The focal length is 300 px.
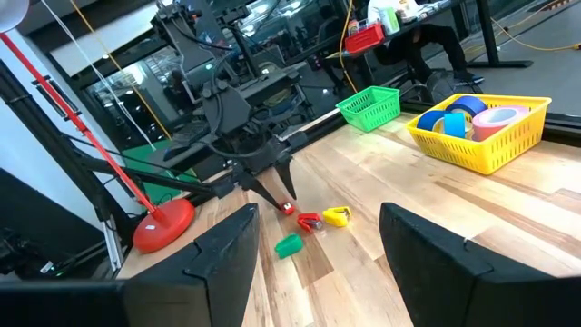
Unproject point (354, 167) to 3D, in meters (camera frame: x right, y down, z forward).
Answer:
(0.109, 0.007, 0.553)

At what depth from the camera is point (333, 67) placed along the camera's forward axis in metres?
3.579

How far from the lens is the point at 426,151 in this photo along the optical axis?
464mm

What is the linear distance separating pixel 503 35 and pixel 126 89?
442.3cm

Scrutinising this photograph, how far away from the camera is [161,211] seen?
68.6cm

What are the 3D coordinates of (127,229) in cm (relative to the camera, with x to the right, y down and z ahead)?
(-41.5, 16.1, 71.7)

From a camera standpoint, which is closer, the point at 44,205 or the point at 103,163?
the point at 103,163

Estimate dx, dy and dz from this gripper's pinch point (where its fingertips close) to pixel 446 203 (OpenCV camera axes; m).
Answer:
(0.175, 0.030, 0.252)

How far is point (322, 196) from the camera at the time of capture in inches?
20.15

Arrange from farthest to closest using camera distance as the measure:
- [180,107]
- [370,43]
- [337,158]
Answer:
[180,107] → [370,43] → [337,158]

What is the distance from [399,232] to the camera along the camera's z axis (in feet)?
0.292

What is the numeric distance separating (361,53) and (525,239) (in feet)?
7.543

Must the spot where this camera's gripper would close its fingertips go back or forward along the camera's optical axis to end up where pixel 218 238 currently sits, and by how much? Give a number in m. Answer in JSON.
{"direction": "back", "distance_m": 0.033}

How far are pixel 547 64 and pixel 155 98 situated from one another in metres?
3.800

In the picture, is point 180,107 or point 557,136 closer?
point 557,136

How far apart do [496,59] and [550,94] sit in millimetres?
1052

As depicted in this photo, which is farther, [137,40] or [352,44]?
[137,40]

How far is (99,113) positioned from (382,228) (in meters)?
3.708

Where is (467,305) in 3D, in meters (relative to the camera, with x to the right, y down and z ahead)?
(0.036, 0.030, 0.061)

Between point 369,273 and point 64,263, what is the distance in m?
0.840

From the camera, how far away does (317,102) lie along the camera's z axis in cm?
372.4

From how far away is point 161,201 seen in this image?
79.0 centimetres

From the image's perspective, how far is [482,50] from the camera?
132.06 inches

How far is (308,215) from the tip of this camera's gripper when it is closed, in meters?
0.346

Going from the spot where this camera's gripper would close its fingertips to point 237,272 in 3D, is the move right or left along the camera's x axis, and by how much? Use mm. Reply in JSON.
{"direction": "left", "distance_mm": 26}

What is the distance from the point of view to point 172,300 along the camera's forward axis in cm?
4.6

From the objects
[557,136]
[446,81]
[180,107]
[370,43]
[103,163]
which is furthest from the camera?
[180,107]
